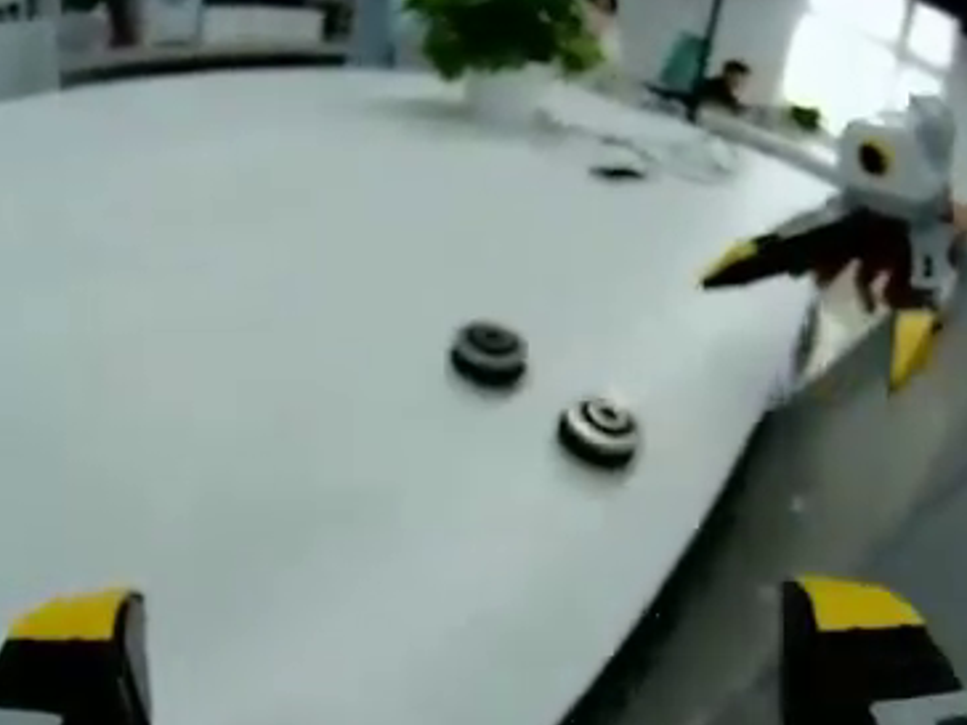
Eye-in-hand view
For the small metal wheel @ [599, 434] to reach the green plant @ [492, 22], which depth direction relative to the camera is needed: farther or closer?
A. closer
B. farther
Answer: B
Is the gripper opening of 2.9 inches wide enough to fit around the small metal wheel @ [599, 434]?
A. Yes
B. No
Answer: A
Relative to the photo, should the green plant @ [492, 22] be pushed down or up so it arrives at the small metal wheel @ [599, 434]?
A. down
B. up
Answer: A
